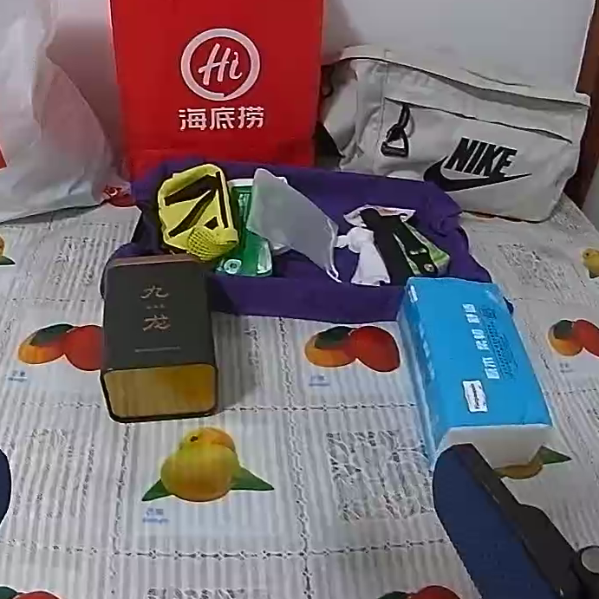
1. Using the grey Nike bag at pixel (463, 132) as the baseline, is the black tin box at pixel (156, 337) closer to the camera or farther from it?
Closer.
2. Seen from the wrist camera, is moving the grey Nike bag at pixel (463, 132) toward the red paper bag at pixel (218, 59) a move to the right or to the left?
Left.
3. Seen from the wrist camera, is moving the purple cloth at pixel (301, 294) toward the grey Nike bag at pixel (463, 132) a move to the right or to the left?
Right.
4. Using the red paper bag at pixel (218, 59) as the anchor, which vertical direction in the image is the black tin box at pixel (156, 337)? Answer up or down.
Down.
5. Locate the green packet at pixel (246, 254) first; is the black tin box at pixel (156, 337) on its left or right side in the image?
Left.
